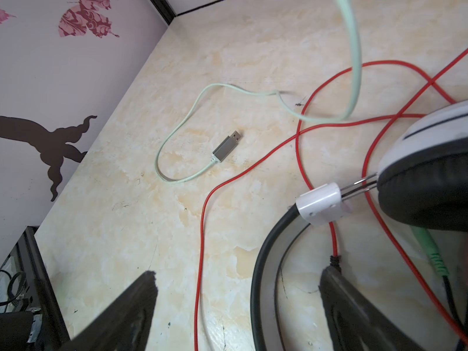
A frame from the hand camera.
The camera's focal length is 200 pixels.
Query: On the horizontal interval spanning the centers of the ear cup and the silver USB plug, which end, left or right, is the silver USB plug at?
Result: left
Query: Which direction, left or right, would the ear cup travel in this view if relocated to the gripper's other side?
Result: left
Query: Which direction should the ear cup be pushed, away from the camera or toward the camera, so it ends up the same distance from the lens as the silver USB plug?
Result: away from the camera
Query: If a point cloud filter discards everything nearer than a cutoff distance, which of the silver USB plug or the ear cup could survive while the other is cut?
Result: the silver USB plug
